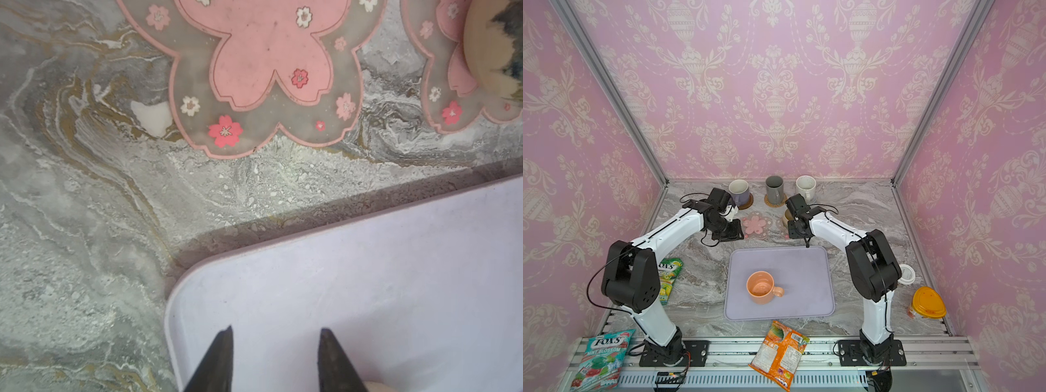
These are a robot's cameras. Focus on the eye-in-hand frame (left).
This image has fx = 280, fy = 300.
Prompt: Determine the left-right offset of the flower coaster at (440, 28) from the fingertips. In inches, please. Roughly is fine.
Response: 5 right

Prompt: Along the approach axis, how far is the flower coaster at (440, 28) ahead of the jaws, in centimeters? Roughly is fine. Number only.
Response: 16

